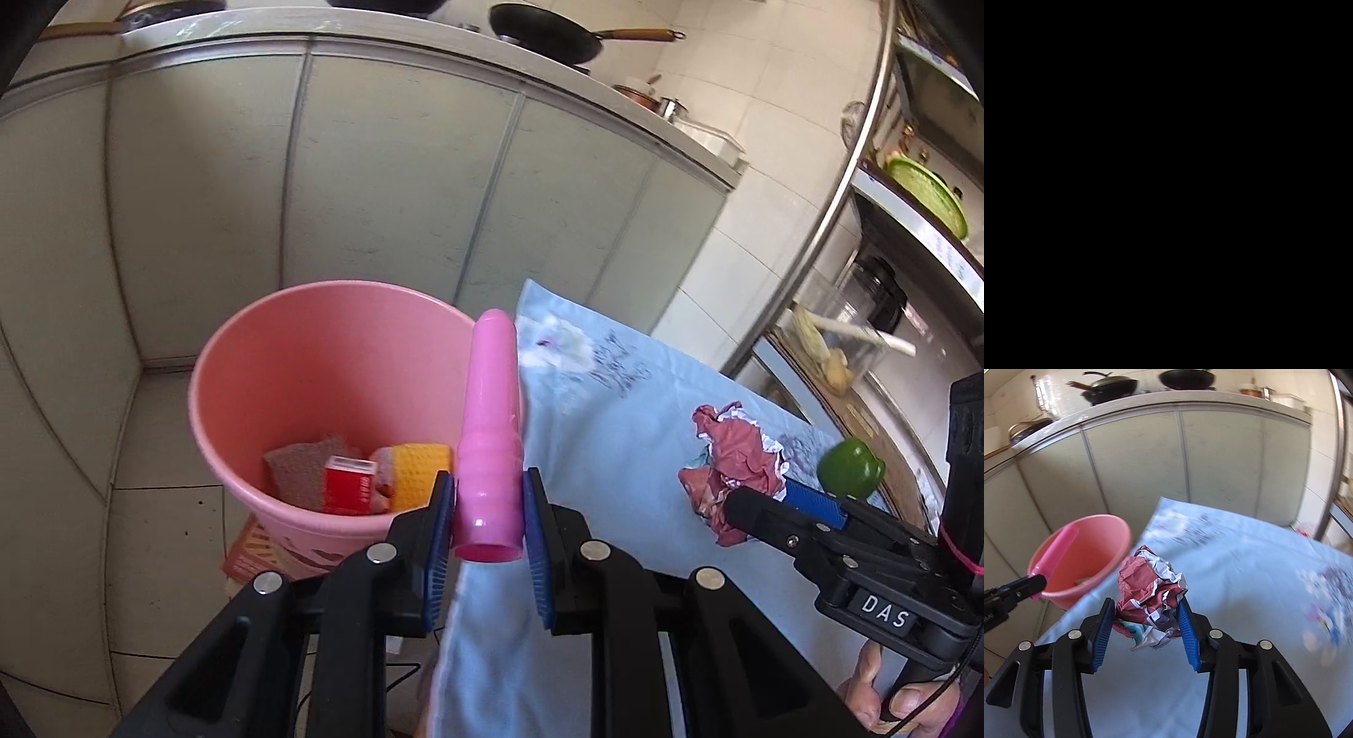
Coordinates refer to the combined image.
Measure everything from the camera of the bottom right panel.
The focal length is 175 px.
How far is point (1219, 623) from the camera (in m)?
0.179
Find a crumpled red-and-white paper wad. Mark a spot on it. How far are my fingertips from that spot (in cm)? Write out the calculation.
Where the fingertips would meet: pixel (1146, 604), depth ~ 12.9 cm
Crumpled red-and-white paper wad: pixel (1151, 593), depth ~ 11.1 cm
Ahead = object depth - fingertip depth = 11.1 - 12.9 = -1.8 cm
Right of the fingertips ~ 0.3 cm
Down from the fingertips ~ -1.2 cm
Distance = sqrt(ahead**2 + right**2 + down**2) = sqrt((-1.8)**2 + 0.3**2 + (-1.2)**2) = 2.2 cm
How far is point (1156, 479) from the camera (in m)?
0.722
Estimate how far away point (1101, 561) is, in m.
0.463
